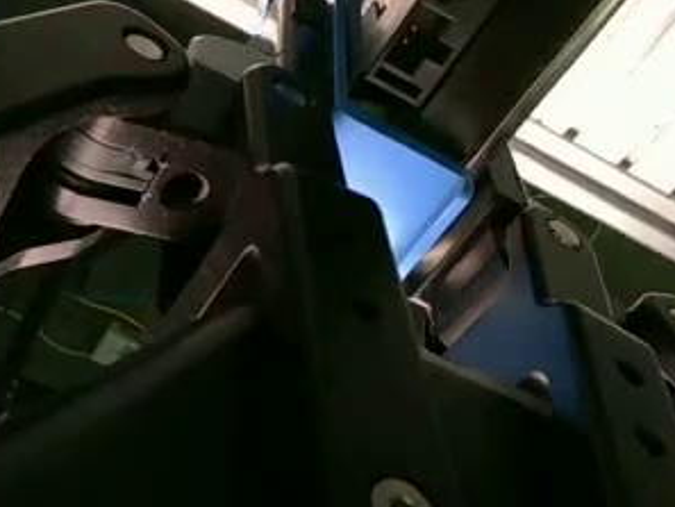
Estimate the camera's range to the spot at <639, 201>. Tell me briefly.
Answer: Approximately 21.9 inches.
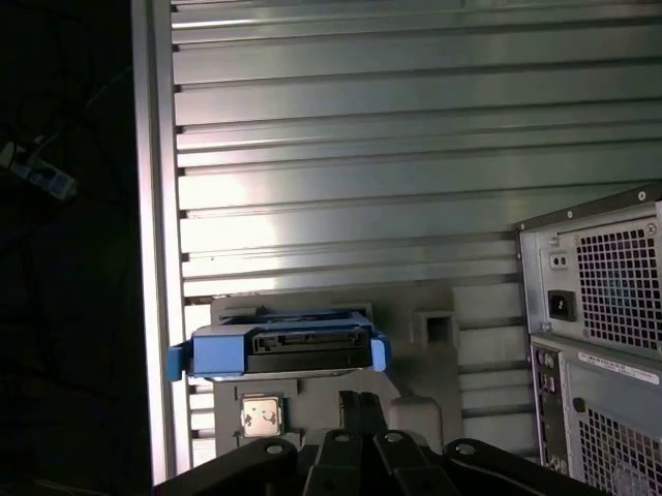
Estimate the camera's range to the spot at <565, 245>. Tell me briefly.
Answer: Approximately 12.8 inches.
